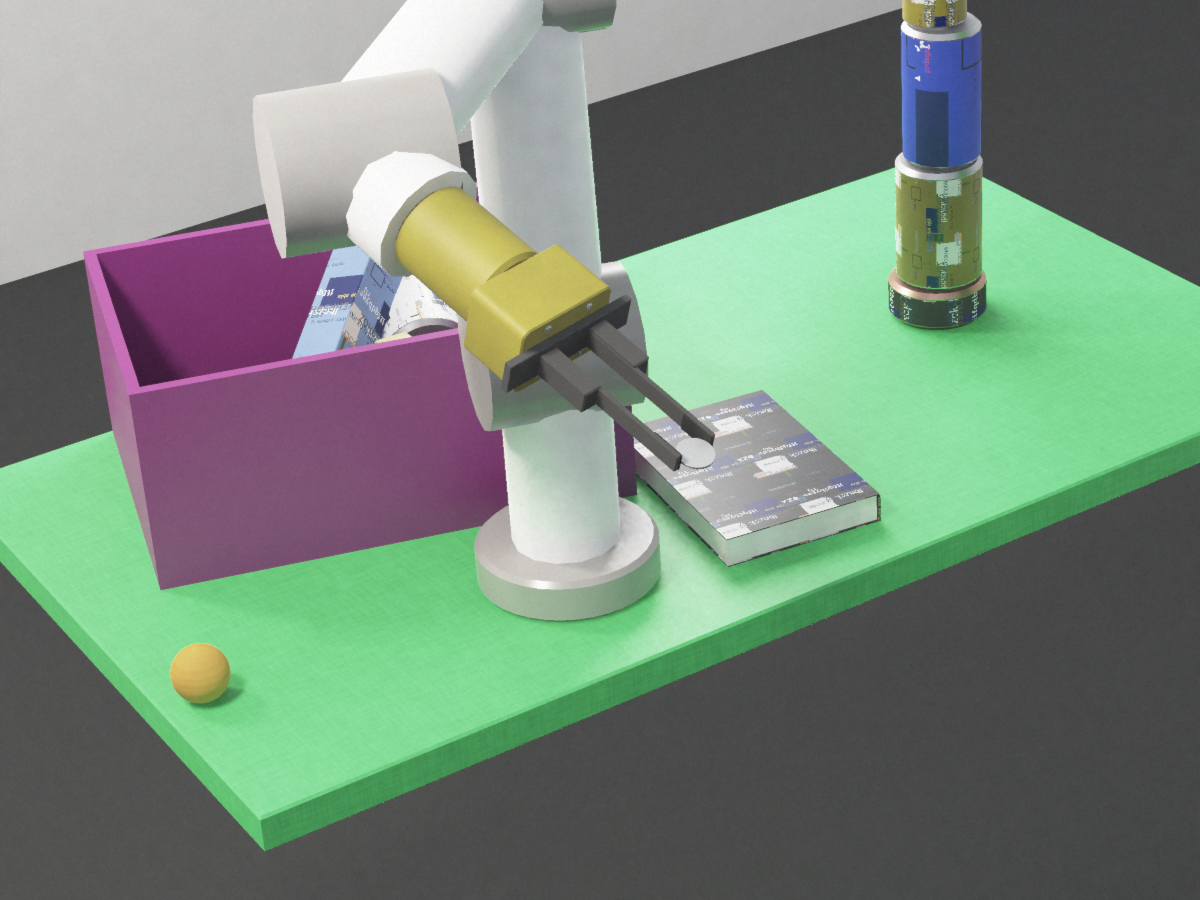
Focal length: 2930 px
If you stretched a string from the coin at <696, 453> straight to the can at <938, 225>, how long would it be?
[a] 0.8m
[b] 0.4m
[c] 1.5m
[a] 0.8m
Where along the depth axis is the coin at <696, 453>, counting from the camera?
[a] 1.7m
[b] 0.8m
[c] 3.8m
[a] 1.7m
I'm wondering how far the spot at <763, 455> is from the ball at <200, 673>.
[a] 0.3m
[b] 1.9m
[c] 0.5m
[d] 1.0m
[c] 0.5m
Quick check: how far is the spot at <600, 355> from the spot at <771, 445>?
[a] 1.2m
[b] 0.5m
[b] 0.5m
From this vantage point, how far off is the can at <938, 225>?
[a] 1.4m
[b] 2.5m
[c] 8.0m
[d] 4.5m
[b] 2.5m
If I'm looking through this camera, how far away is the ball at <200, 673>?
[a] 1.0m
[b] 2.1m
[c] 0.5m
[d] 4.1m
[b] 2.1m
